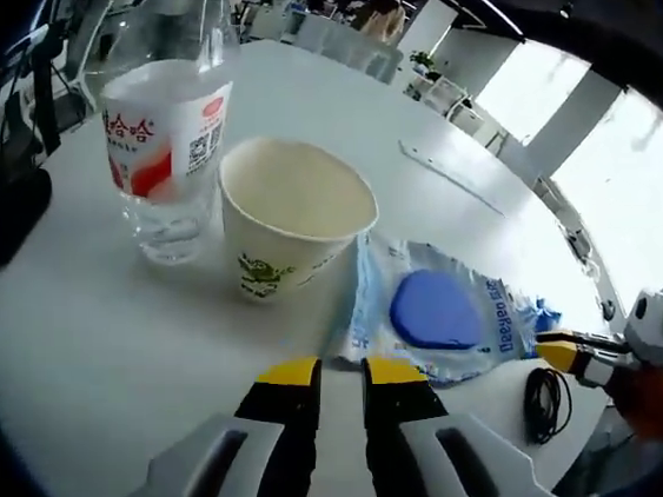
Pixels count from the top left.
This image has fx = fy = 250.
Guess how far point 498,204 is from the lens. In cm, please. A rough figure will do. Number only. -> 49
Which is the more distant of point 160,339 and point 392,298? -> point 392,298
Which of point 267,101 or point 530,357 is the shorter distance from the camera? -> point 530,357
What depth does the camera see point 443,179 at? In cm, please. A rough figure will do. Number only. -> 40
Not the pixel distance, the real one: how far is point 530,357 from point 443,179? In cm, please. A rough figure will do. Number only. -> 32
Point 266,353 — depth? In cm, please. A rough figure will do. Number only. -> 13
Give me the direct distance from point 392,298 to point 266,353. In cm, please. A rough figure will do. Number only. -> 10
